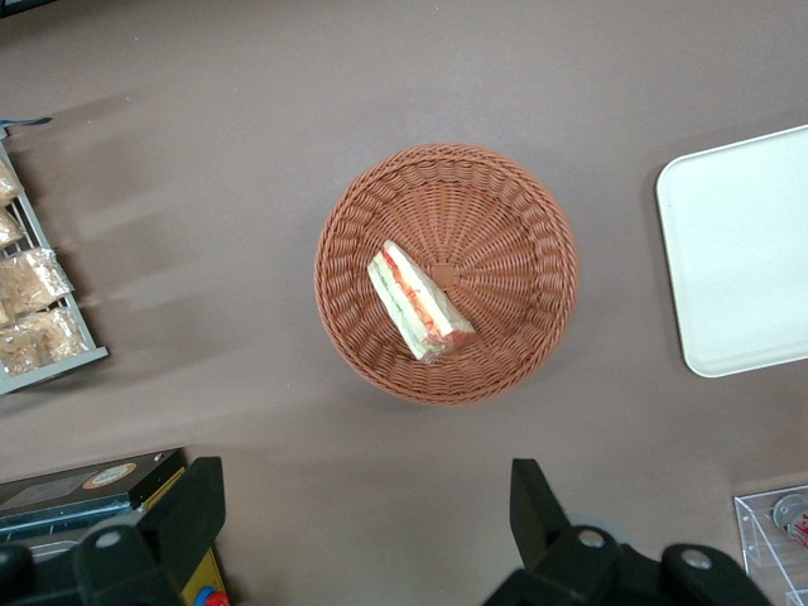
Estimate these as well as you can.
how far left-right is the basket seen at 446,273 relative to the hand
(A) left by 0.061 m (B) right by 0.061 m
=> B
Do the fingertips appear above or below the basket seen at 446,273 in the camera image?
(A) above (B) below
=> B
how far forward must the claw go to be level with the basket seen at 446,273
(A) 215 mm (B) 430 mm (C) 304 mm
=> B
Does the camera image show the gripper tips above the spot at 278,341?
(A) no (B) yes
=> A
